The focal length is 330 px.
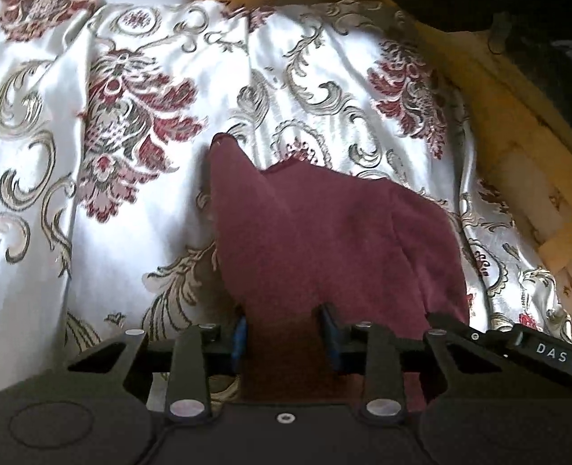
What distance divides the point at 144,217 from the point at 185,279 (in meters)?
0.058

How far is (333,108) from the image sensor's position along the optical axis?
1.147 ft

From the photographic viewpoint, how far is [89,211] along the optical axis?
211 mm

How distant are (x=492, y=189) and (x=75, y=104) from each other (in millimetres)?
501

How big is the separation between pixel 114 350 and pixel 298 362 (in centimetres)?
8.7

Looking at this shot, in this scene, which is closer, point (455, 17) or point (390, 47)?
point (455, 17)

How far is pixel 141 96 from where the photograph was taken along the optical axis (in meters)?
0.255

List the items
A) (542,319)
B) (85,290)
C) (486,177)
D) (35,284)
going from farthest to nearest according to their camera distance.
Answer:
1. (486,177)
2. (542,319)
3. (85,290)
4. (35,284)

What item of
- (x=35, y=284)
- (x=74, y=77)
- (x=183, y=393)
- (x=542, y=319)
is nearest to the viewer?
(x=183, y=393)

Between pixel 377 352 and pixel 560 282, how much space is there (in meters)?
0.467

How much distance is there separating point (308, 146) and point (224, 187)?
0.143 meters

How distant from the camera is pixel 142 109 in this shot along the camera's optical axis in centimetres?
25.2

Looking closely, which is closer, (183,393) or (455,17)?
(183,393)

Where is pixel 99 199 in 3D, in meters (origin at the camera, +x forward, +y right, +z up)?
(0.219, -0.137, 0.024)

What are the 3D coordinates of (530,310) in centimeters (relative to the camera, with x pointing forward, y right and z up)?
(25.5, 23.8, -7.6)

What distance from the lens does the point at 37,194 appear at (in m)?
0.185

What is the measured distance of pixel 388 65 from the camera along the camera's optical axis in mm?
382

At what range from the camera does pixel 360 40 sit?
1.263 feet

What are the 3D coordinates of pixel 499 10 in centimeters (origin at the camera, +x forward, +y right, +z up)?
(27.3, 25.5, 26.4)

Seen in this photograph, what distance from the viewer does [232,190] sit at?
21.4 cm

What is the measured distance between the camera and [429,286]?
21.3 cm

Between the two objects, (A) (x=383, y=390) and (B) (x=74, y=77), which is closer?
(A) (x=383, y=390)

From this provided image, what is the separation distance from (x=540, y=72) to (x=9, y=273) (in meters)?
0.563
